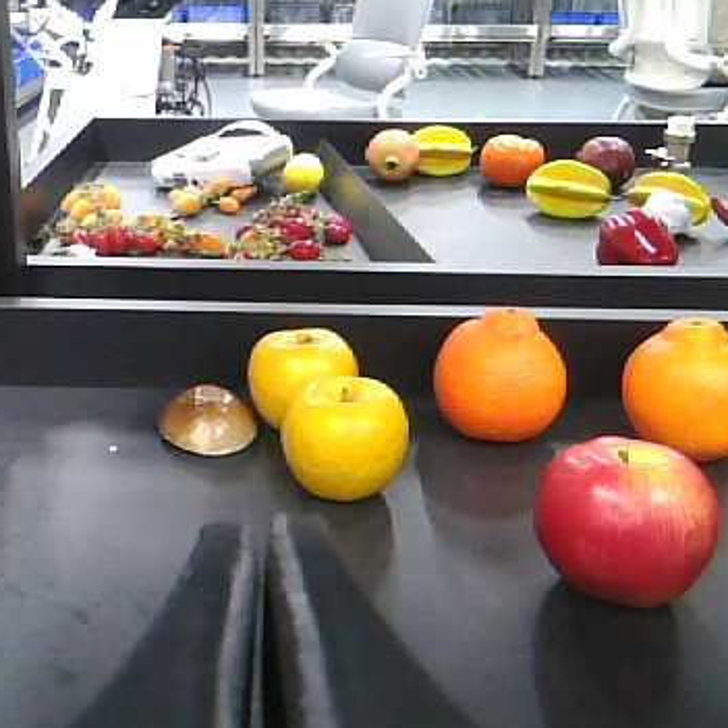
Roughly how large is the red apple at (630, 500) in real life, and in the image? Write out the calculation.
Real span: about 8.9 cm
Edges: (607, 597), (645, 442)
Span in pixels = sqrt((645 - 607)^2 + (597 - 442)^2) = 160 px
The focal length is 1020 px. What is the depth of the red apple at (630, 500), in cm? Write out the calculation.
Distance = focal length * real span / span in pixels = 1020 * 8.9 / 160 = 56.7 cm
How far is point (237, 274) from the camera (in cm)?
91.3
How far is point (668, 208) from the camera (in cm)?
120.6
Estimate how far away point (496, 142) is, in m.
1.459
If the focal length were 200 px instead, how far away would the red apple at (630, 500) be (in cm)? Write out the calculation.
Distance = focal length * real span / span in pixels = 200 * 8.9 / 160 = 11.1 cm
